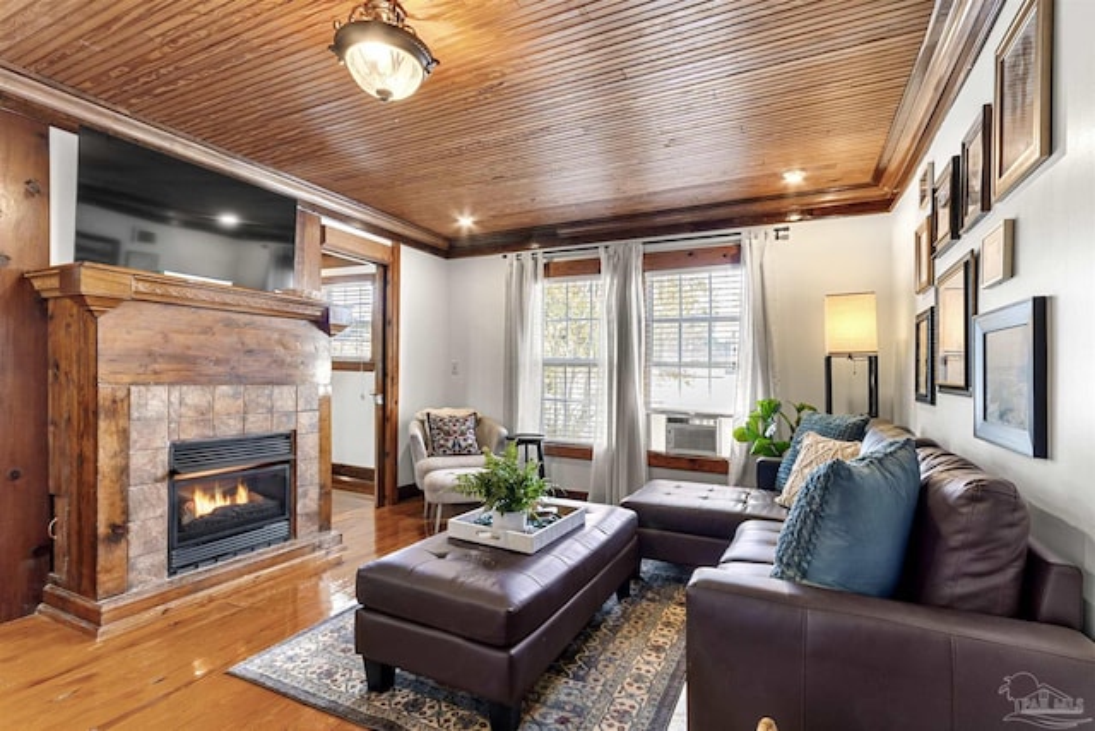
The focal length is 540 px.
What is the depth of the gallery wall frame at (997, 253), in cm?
179.1
